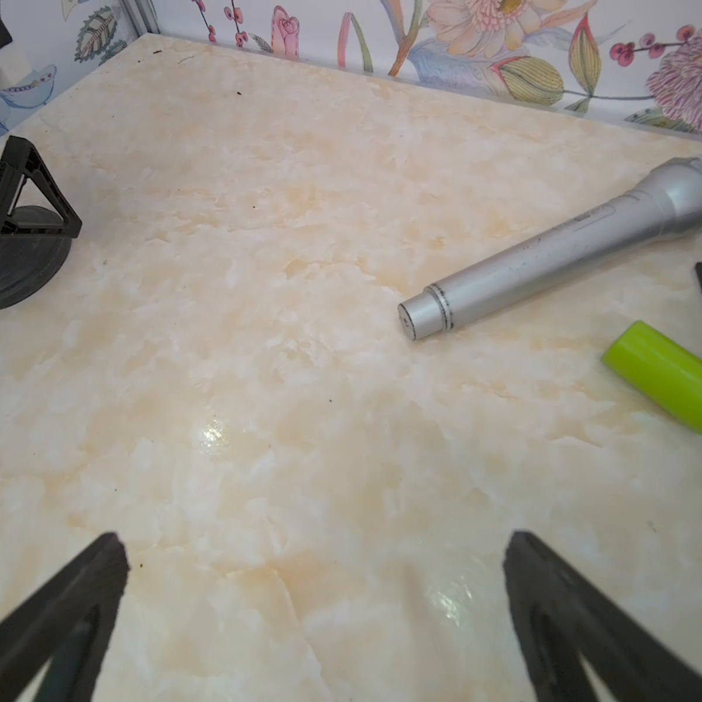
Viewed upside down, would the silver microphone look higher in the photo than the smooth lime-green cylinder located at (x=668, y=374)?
No
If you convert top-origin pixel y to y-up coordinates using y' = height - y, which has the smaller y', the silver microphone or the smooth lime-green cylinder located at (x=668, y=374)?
The smooth lime-green cylinder
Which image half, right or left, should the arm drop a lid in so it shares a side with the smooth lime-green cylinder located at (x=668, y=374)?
Right
